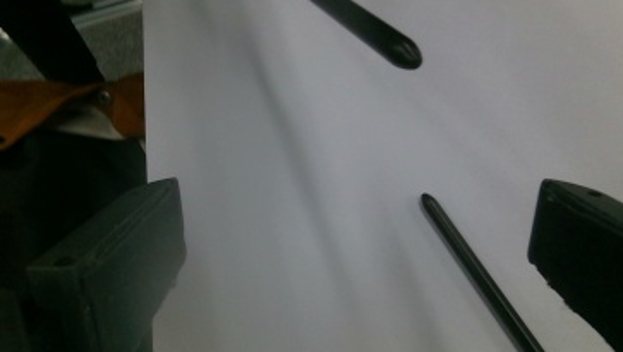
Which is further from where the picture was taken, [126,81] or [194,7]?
[126,81]

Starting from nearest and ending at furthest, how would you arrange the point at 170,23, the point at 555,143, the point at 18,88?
the point at 555,143 → the point at 170,23 → the point at 18,88

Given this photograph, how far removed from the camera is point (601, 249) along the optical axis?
0.233 feet

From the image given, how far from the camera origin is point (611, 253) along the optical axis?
0.226ft

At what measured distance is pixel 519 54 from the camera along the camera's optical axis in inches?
8.53

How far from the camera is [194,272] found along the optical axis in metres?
0.19

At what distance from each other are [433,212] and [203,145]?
0.13 m

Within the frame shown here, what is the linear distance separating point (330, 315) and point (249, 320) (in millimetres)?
38

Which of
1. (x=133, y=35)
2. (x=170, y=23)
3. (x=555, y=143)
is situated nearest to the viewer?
(x=555, y=143)

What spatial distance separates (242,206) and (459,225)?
4.38 inches

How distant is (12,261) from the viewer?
0.755ft

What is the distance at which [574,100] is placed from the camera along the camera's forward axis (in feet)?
0.66

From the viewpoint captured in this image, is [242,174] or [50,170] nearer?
[242,174]

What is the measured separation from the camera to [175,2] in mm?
268

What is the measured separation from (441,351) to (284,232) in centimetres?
9.1

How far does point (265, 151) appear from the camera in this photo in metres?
0.21

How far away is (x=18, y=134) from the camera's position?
283 mm

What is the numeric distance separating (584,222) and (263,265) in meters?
0.14

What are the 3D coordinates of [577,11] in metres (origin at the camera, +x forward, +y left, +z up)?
(0.223, -0.166, 0.103)

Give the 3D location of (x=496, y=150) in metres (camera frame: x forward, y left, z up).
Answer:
(0.195, -0.099, 0.014)

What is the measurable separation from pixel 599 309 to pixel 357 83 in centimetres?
17.3

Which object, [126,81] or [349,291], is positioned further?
[126,81]

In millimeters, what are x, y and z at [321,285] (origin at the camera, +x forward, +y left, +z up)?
(180, -5, -53)
